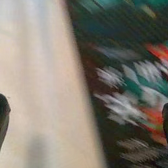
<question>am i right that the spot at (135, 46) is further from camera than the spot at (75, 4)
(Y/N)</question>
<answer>N</answer>
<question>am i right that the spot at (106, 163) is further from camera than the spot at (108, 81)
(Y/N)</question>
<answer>N</answer>
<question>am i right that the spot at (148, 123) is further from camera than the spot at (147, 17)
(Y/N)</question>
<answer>N</answer>
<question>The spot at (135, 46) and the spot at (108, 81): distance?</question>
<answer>2.8 cm</answer>
